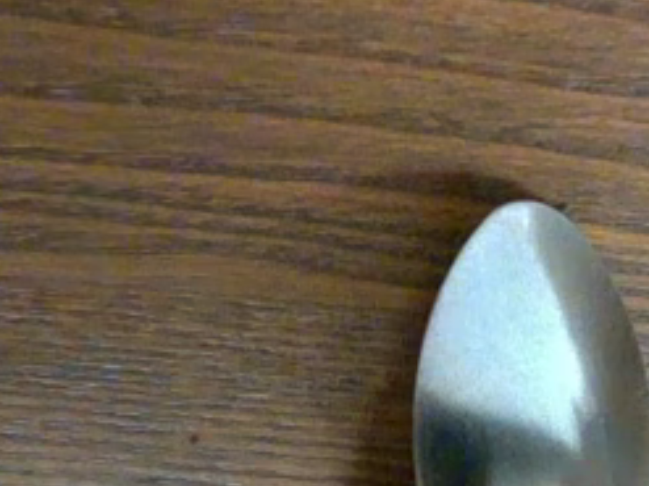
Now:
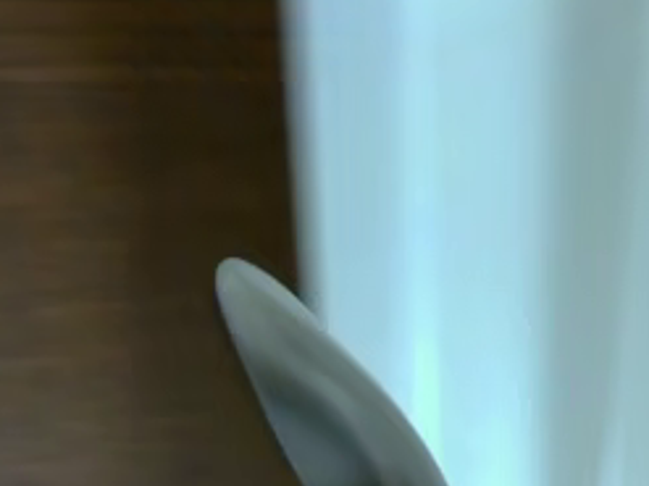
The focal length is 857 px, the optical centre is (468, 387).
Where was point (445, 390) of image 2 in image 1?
out of view
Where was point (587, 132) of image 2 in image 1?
out of view
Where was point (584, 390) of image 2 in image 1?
out of view
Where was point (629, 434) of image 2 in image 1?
out of view
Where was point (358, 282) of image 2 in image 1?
out of view
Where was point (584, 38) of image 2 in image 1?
out of view
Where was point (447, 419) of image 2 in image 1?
out of view
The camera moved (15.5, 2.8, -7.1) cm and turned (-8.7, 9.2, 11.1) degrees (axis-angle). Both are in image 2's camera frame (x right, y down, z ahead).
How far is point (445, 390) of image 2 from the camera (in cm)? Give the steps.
Match in image 1: out of view, so can't triangulate
Depth ≈ 21.3 cm
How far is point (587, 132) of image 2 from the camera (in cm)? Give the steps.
Match in image 1: out of view, so can't triangulate
Depth ≈ 19.4 cm
